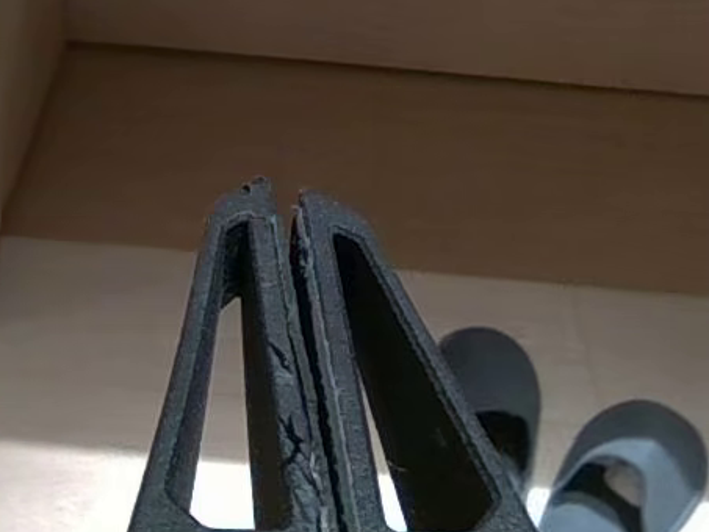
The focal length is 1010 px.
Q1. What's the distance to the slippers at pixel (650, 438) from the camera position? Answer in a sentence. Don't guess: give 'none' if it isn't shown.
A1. Measured from the camera, the slippers at pixel (650, 438) are 0.91 metres away.

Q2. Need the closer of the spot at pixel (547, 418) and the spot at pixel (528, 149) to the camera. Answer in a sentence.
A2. Between the spot at pixel (547, 418) and the spot at pixel (528, 149), the lens is nearest to the spot at pixel (547, 418).

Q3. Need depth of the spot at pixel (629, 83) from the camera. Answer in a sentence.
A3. In this image, the depth of the spot at pixel (629, 83) is roughly 1.40 metres.

